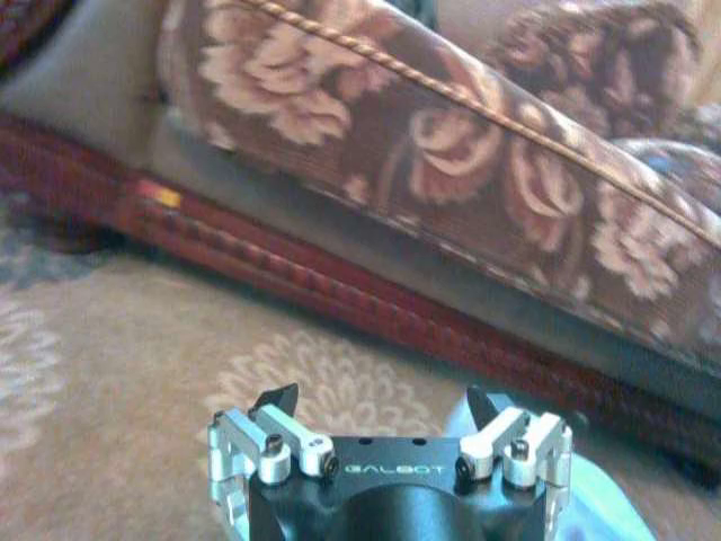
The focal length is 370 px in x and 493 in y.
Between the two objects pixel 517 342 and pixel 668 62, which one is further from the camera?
pixel 668 62

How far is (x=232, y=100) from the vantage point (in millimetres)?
466

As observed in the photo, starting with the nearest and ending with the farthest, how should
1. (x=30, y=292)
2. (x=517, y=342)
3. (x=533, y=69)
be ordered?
(x=30, y=292)
(x=517, y=342)
(x=533, y=69)

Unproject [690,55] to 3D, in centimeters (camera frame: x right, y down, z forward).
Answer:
(108.1, -54.4, 122.3)

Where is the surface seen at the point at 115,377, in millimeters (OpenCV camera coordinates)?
(-346, 107, 502)

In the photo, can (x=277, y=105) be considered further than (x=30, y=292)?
No

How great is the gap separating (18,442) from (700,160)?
1.262 m

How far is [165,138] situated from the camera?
55.5 cm

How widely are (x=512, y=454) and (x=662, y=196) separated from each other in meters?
0.680

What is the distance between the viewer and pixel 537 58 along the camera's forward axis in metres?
1.107

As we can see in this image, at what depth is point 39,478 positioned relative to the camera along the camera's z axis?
0.386 meters

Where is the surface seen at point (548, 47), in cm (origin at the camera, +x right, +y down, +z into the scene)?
(55.5, -51.7, 111.5)

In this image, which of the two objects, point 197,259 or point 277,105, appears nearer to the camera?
point 277,105

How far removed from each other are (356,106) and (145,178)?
1.123 ft

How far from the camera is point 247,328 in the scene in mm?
675

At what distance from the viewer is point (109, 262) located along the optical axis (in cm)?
64.5

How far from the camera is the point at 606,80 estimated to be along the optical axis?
1.163 metres

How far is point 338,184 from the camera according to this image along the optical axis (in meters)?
0.518

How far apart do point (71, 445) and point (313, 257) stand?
372 millimetres

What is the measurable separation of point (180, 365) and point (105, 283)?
0.609ft

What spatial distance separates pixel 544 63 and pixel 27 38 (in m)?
1.199

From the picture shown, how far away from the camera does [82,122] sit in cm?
52.9

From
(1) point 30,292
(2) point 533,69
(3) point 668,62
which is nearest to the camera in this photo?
(1) point 30,292
